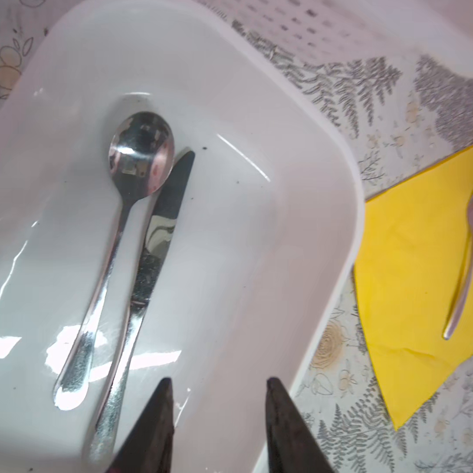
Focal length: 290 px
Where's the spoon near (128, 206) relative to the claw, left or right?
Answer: left
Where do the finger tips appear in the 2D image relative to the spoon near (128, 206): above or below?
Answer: below
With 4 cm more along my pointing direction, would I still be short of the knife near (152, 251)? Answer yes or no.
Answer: yes
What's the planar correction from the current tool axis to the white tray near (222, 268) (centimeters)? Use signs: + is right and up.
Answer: (0.3, -2.6)
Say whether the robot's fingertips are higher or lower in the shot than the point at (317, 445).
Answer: higher
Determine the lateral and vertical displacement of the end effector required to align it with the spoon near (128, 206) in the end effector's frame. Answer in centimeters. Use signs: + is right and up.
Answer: (-5.3, 2.1)
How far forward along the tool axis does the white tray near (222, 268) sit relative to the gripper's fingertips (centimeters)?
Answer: 10.4
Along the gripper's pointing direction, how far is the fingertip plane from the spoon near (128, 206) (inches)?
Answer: 3.8
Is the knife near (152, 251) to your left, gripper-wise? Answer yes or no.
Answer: yes
